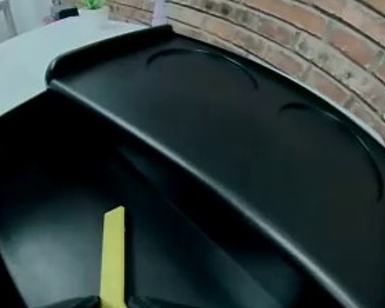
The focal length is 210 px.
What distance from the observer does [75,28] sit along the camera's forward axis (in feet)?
1.340

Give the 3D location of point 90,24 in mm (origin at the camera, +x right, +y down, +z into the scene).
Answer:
(-221, -327, 434)

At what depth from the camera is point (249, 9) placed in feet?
1.742

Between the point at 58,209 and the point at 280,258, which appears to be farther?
the point at 58,209

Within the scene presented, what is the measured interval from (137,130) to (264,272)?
9.3 cm

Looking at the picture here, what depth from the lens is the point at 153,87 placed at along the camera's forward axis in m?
0.122

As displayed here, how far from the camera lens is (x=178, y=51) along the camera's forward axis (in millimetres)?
168

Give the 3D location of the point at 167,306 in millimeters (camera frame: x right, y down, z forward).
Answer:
(-7, 67, 78)

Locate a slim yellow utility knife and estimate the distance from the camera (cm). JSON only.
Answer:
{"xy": [113, 280], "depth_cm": 9.4}

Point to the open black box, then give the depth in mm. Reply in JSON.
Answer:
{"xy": [21, 231], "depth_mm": 99}

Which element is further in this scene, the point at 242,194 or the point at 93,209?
the point at 93,209

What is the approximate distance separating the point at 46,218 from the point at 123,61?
4.92 inches

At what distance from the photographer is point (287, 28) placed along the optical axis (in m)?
0.489

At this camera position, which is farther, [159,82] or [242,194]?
[159,82]

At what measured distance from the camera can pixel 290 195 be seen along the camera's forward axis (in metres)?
0.090

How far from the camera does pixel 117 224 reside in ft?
0.390

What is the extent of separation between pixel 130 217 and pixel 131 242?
17 millimetres

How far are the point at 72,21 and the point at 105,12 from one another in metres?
0.142

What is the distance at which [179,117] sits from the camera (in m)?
0.107
